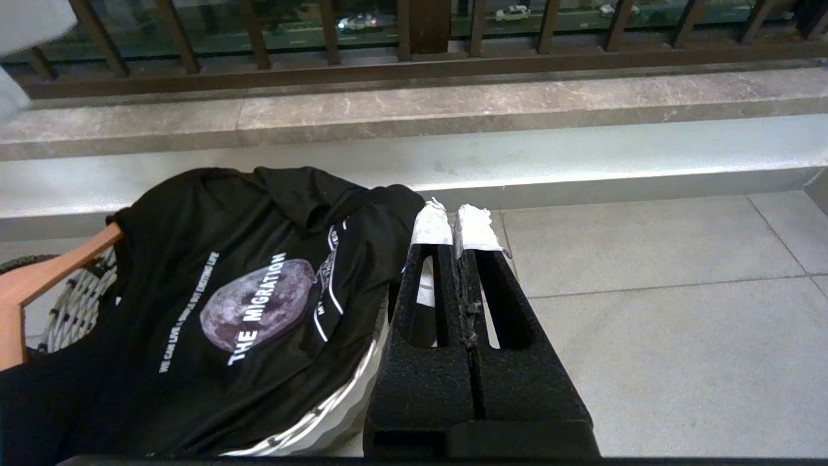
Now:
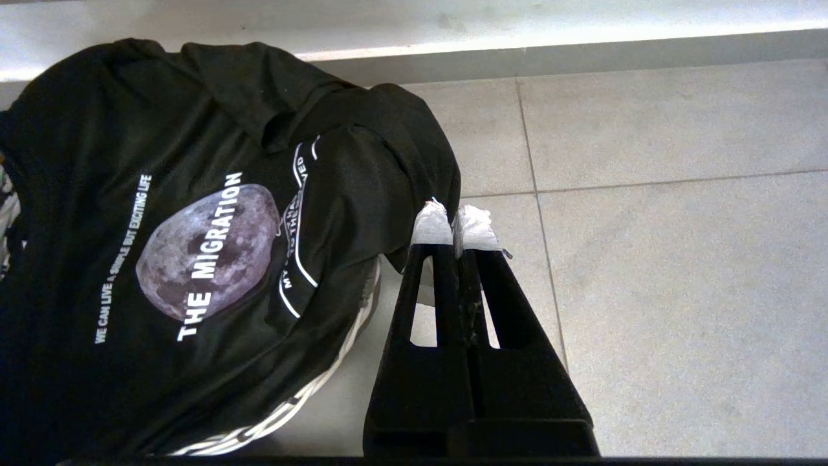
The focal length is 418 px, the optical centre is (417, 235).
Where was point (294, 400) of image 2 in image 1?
[317, 411]
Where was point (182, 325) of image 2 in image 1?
[232, 354]
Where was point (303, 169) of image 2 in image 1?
[335, 238]
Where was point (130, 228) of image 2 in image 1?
[197, 291]
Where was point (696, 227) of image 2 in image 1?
[668, 326]
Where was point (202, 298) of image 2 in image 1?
[250, 335]
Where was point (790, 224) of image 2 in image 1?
[750, 323]
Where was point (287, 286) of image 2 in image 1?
[320, 313]
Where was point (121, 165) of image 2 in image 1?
[199, 245]
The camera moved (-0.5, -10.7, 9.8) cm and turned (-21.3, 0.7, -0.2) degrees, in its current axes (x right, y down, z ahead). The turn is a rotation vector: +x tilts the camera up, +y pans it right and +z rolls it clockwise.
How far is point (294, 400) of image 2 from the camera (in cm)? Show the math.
Match in image 1: (317, 411)
Lens distortion: small
Corrected for the turn = (317, 411) rotated by (21.3, -0.7, 0.2) degrees = (319, 246)
Shift in y = 246 − 400 = -154 px
Pixels from centre = 246 − 235 = 11 px
Depth = (focal length × move down − pixels from centre × move ahead) ÷ shift = (418 × (-10.7) − 11 × 9.8) ÷ (-154) = (-4472.6 − 107.8) ÷ (-154) = -4580.4 ÷ (-154) = 29.7 cm
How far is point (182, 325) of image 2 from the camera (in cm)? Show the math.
Match in image 1: (232, 354)
Lens distortion: small
Corrected for the turn = (232, 354) rotated by (21.3, -0.7, 0.2) degrees = (232, 195)
Shift in y = 195 − 325 = -130 px
Pixels from centre = 195 − 235 = -40 px
Depth = (focal length × move down − pixels from centre × move ahead) ÷ shift = (418 × (-10.7) − (-40) × 9.8) ÷ (-130) = (-4472.6 − (-392)) ÷ (-130) = -4080.6 ÷ (-130) = 31.4 cm
